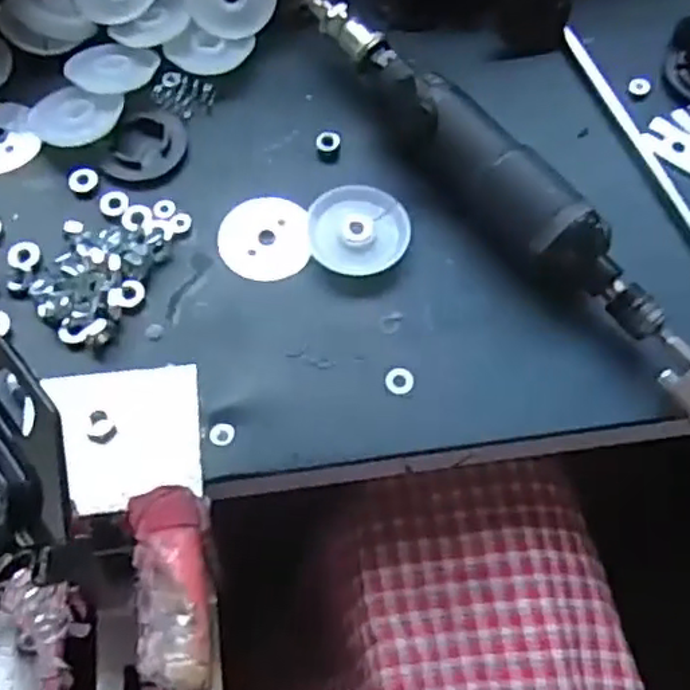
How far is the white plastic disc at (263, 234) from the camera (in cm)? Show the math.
Endpoints: (216, 239), (309, 240)
Actual span ≈ 4.5 cm
Span in the image = √((309 - 216)² + (240 - 239)²) = 93 px
Focal length ≈ 790 px
Distance = focal length × actual span / span in the image = 790 × 4.5 / 93 = 38.2 cm
